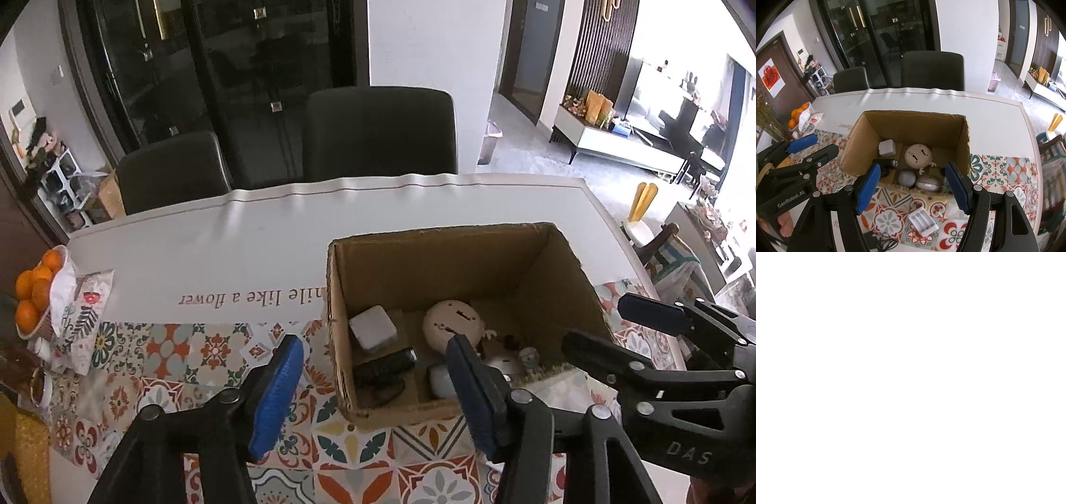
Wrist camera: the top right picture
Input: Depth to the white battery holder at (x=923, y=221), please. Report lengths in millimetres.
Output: 238
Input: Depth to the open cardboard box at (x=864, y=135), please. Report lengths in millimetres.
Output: 283
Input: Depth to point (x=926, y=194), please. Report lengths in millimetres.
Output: 154
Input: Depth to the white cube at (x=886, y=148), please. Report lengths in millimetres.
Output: 334
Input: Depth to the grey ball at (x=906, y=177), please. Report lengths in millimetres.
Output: 284
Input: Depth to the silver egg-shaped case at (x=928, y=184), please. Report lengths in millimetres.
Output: 266
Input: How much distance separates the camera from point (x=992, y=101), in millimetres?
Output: 422
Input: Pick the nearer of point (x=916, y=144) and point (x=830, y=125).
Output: point (x=916, y=144)
